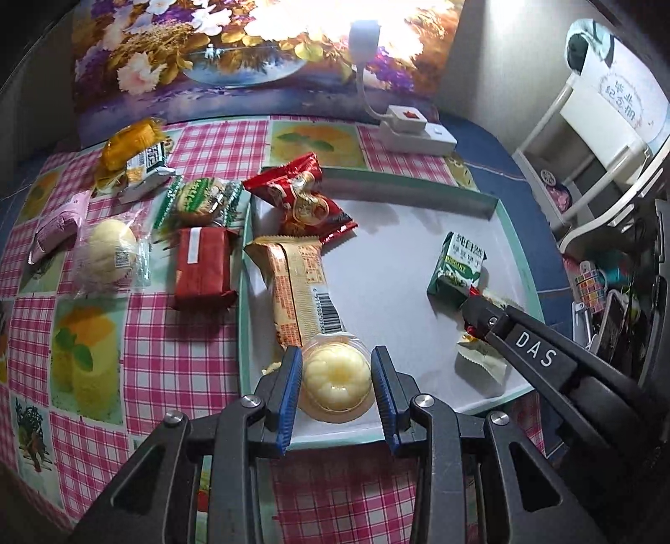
- More than 40 centimetres between the camera and the spot at (188,311)?
A: Yes
B: No
- B: No
- Verify: the dark red pack located at (203,268) has smaller depth from the camera than the green biscuit pack located at (459,268).
A: Yes
B: No
- A: Yes
- Which object, the orange bar located at (300,285) or the green-wrapped biscuit located at (201,199), has more distance to the camera?
A: the orange bar
B: the green-wrapped biscuit
- B: the green-wrapped biscuit
- dist the dark red pack located at (203,268) to the red bag located at (302,197)?
A: 5.6 centimetres
B: 9.2 centimetres
- B: 9.2 centimetres
- How far is the orange-and-white pack located at (134,159) from the white power strip located at (415,130)?
A: 73.6 centimetres
B: 154.6 centimetres
C: 35.0 centimetres
- C: 35.0 centimetres
- What's the distance between the green biscuit pack located at (459,268) and the orange bar located at (300,285)?
A: 14.4 centimetres
B: 28.1 centimetres
C: 7.4 centimetres
- A: 14.4 centimetres
